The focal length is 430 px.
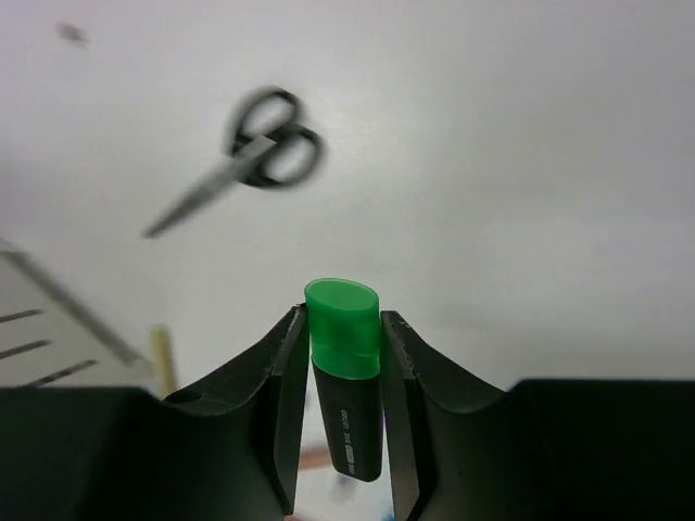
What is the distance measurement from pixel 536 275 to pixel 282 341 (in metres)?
0.193

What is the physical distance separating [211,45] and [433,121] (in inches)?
6.51

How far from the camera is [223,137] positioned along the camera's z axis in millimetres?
301

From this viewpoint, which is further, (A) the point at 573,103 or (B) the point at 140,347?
(B) the point at 140,347

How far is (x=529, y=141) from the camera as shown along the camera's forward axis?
0.245 metres

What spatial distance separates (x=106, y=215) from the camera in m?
0.337

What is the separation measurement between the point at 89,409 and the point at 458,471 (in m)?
0.041

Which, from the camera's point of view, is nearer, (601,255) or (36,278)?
(601,255)

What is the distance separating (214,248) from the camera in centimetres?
31.2

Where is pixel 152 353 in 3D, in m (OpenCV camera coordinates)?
(-0.151, 0.075, 0.337)

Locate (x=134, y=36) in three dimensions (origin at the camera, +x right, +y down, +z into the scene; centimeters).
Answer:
(-15.5, -16.5, 31.3)

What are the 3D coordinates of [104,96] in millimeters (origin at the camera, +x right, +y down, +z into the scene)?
(-184, -125, 326)

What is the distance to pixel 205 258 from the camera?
0.315 meters

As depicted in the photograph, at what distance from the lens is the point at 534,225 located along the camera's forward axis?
0.249m

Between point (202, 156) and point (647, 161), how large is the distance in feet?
0.913

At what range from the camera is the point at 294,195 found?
0.290 m

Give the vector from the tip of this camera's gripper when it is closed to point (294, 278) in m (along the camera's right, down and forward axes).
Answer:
(-0.034, -0.007, 0.147)

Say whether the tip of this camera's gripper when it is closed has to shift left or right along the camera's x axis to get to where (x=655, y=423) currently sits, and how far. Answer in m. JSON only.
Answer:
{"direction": "right", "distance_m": 0.023}

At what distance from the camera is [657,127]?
226mm

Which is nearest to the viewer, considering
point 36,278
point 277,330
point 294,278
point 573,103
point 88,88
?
point 277,330

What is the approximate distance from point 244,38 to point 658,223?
27.8cm

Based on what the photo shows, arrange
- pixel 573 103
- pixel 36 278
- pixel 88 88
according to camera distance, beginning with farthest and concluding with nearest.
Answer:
pixel 36 278, pixel 88 88, pixel 573 103

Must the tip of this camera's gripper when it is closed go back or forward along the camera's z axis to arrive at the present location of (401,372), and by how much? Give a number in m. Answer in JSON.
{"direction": "back", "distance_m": 0.062}

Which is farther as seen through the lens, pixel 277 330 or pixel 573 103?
pixel 573 103

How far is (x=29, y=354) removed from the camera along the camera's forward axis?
11.12 inches

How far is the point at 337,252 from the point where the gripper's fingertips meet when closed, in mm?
139

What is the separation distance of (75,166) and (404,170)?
265 millimetres
